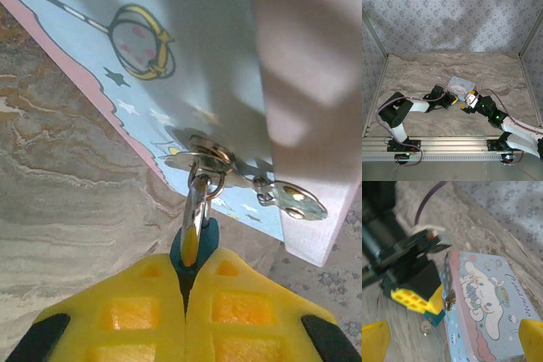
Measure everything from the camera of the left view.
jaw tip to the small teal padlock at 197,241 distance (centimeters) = 1.2
